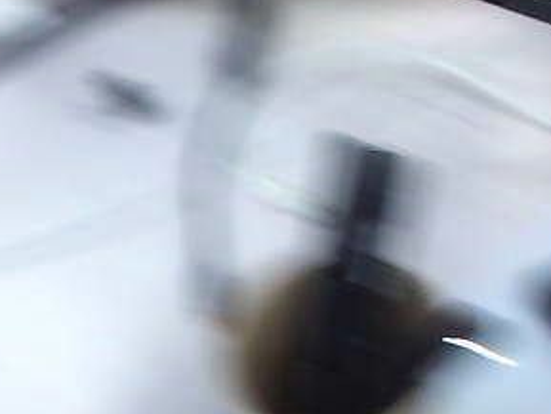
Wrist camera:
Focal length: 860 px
3D distance between the point at (285, 310) and the point at (61, 399): 13 centimetres
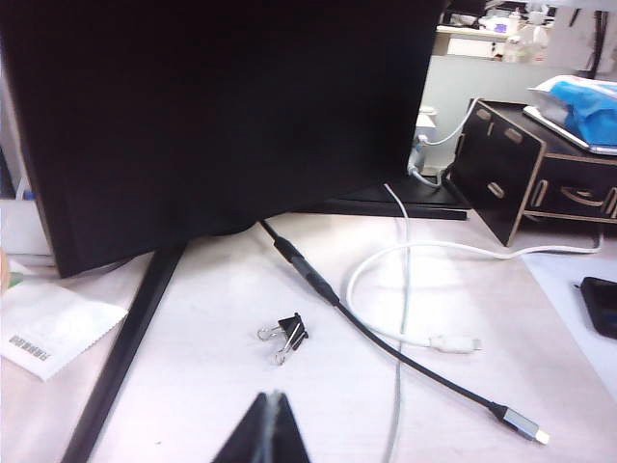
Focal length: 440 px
3D distance between the point at (602, 211) and the point at (262, 258): 37 centimetres
